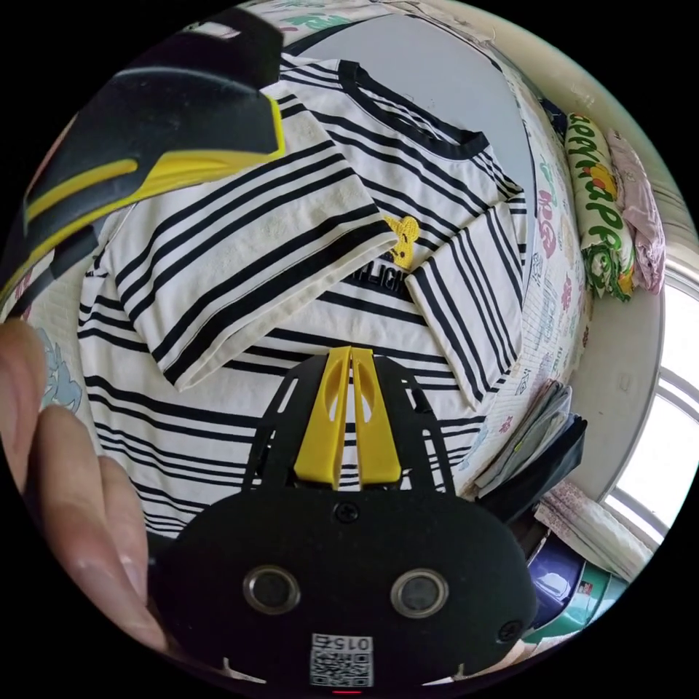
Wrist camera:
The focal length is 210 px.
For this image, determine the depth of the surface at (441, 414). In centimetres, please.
33.5
